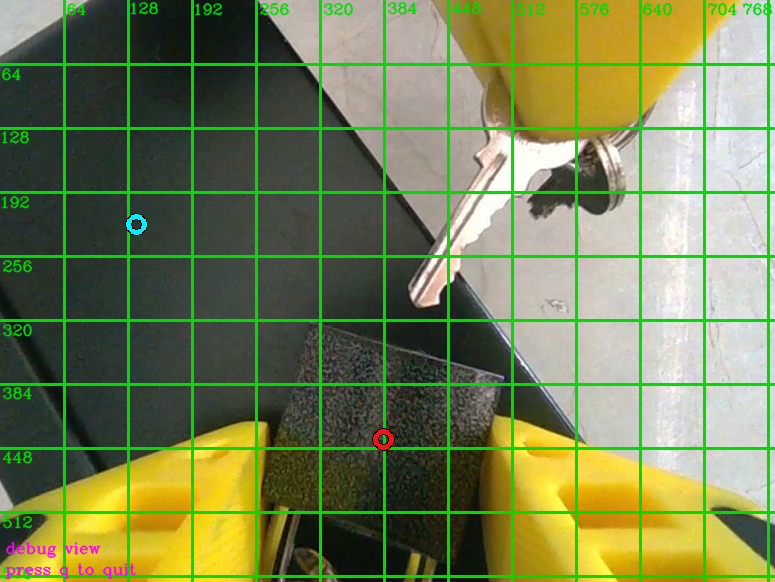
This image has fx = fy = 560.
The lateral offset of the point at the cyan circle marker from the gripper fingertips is 4 cm left.
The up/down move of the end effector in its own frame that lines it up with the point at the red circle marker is 1 cm up.
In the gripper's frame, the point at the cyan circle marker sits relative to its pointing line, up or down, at 3 cm up.
